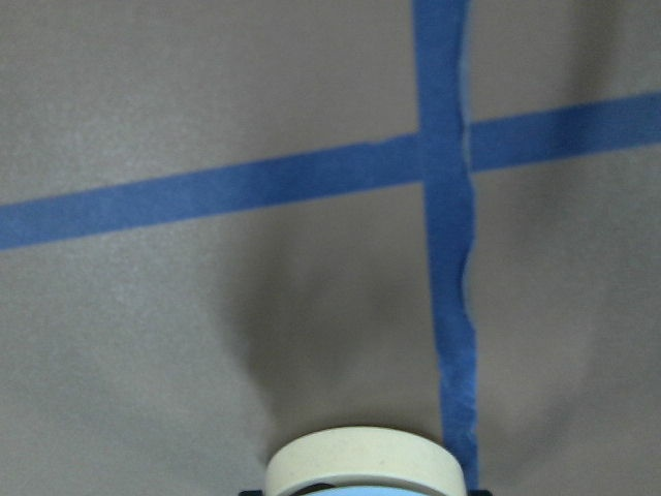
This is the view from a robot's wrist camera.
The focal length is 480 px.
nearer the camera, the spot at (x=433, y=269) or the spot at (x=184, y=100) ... The spot at (x=184, y=100)
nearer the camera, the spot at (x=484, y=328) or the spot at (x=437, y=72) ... The spot at (x=437, y=72)
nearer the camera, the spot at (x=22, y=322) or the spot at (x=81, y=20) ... The spot at (x=81, y=20)
